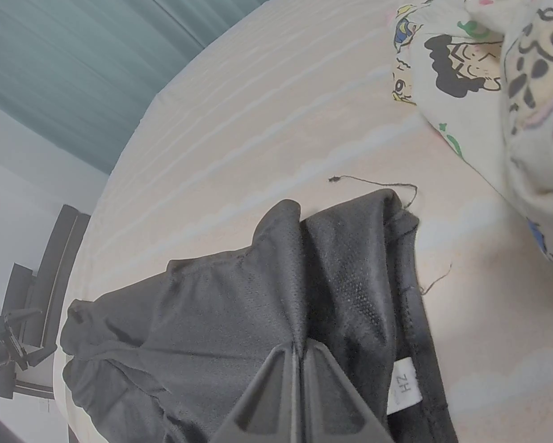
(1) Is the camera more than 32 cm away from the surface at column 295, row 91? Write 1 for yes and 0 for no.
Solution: 0
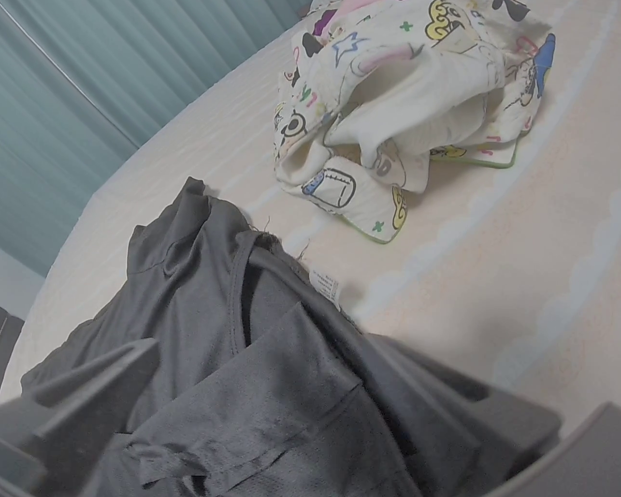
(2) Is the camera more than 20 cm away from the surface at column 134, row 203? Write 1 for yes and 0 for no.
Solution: 1
